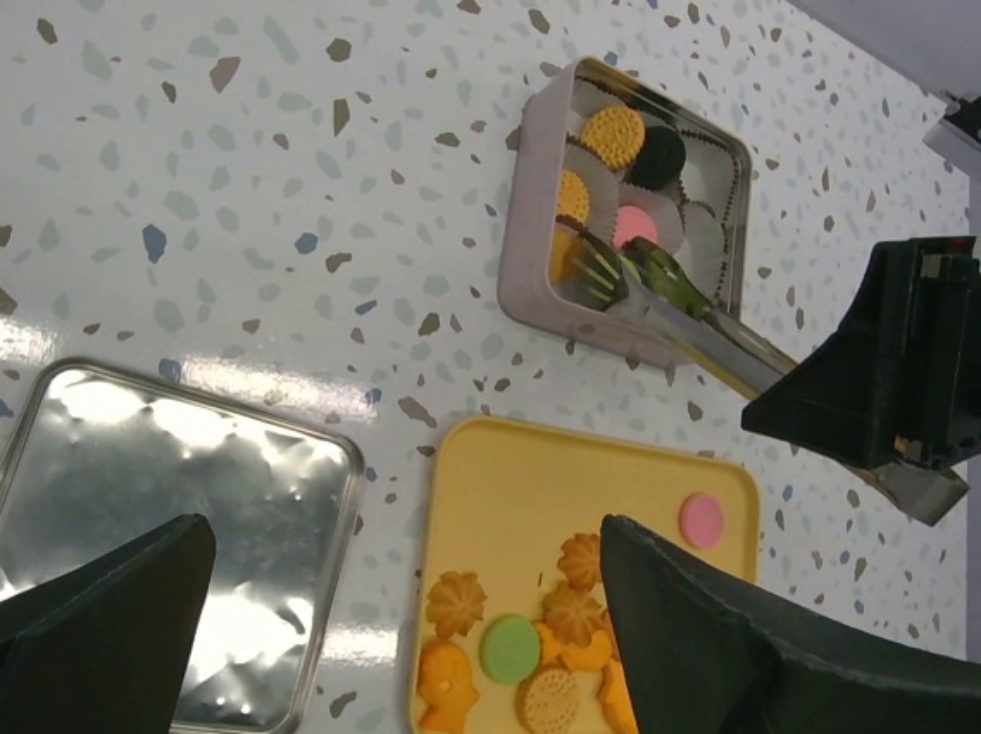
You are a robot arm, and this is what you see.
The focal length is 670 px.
How far to the side of the end effector does the yellow plastic tray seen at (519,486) lie? Give it in centimetres. Answer in JSON. Positive means right.
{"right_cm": 6.5}

In the left-right direction, how far is the patterned round biscuit seen at (614,130) from the fingers? Give it in centimetres. Answer in JSON. Count right as positive.
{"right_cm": 14.0}

What is the forward (approach-axis) distance from the jaw tips to the yellow plastic tray? Give it in centimetres. Answer in JSON.
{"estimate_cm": 19.8}

